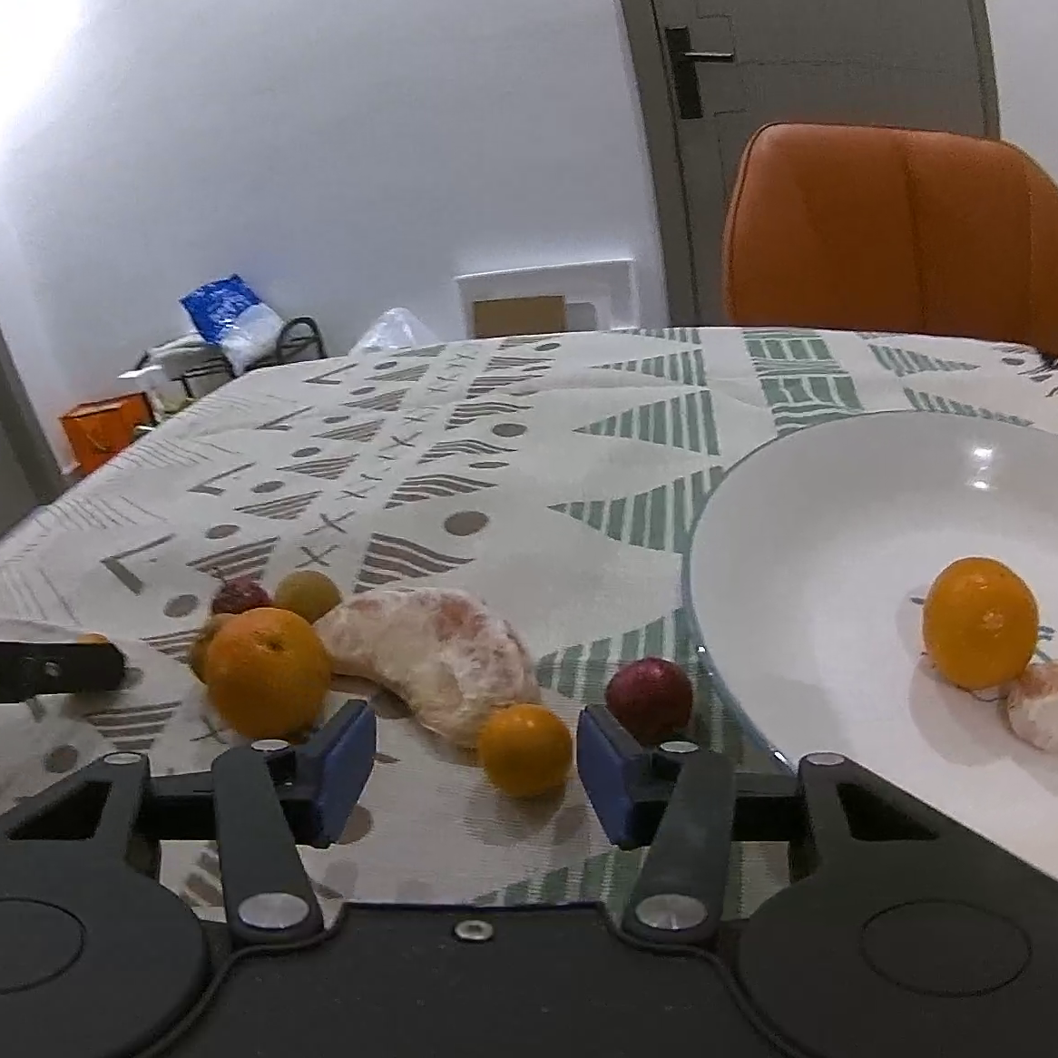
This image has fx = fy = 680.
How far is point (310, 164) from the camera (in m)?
1.631
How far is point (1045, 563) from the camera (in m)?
0.184
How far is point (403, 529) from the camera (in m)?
0.293
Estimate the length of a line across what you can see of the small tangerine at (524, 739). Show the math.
Physical size ≈ 2.7 cm
Edge pixels: (524, 703), (524, 801)
Size in pixels = 801 - 703 = 98 px
